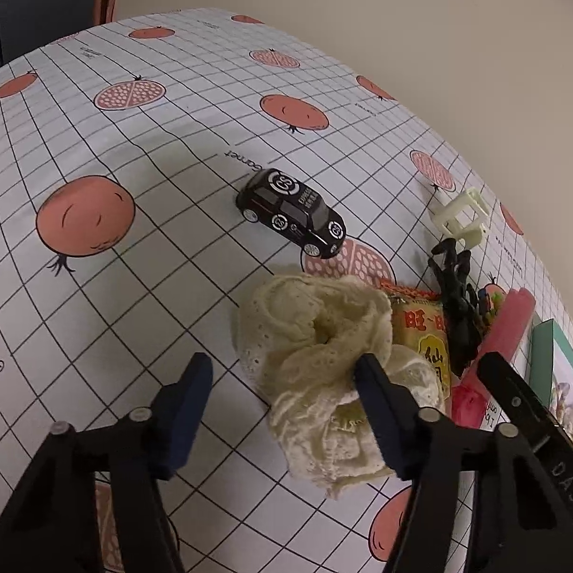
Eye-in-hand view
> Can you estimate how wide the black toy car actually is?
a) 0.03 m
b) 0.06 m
a
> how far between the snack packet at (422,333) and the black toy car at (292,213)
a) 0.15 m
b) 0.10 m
b
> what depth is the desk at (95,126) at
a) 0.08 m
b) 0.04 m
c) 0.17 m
c
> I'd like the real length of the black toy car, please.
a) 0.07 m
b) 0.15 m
a
